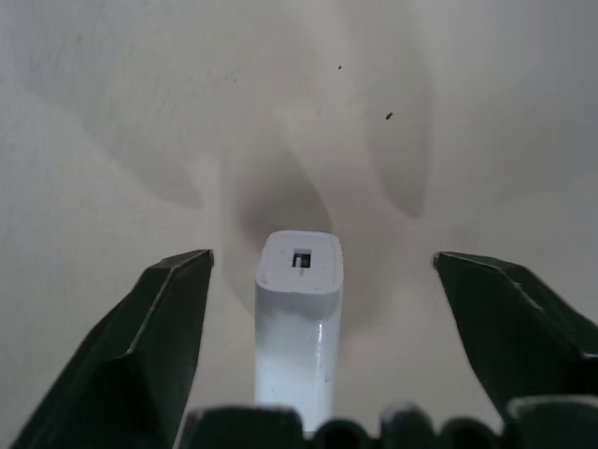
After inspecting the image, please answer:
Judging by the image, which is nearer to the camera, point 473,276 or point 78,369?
point 78,369

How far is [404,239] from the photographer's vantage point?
4.87 inches

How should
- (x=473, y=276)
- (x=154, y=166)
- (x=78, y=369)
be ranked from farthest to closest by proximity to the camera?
(x=154, y=166), (x=473, y=276), (x=78, y=369)

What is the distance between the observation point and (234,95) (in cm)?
11.0

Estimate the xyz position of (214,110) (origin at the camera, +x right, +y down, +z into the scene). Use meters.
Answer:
(-0.024, -0.035, 0.112)

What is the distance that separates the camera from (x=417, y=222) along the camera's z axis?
4.80 inches

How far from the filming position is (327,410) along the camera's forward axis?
0.327ft

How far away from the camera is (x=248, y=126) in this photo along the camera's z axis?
114 mm

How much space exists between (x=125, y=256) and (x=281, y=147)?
0.225 ft

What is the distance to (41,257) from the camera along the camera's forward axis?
132 mm

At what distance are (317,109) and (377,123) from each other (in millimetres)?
19

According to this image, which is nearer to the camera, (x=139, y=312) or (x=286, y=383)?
(x=139, y=312)

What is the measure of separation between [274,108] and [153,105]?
3.7 cm

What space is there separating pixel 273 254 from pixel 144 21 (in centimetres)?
7.5

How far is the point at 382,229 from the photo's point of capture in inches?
4.86

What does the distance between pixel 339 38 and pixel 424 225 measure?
0.209 ft

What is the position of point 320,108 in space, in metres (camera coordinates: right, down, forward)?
(0.008, -0.035, 0.111)

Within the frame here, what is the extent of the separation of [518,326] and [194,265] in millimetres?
72

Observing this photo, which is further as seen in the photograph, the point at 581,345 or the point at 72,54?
the point at 72,54

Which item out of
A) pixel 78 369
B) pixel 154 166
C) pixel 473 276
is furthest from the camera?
pixel 154 166

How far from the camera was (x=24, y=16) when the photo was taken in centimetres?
10.2

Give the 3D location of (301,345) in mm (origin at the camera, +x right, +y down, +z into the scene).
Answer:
(2, 31, 93)

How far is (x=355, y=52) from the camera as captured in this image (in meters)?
0.105
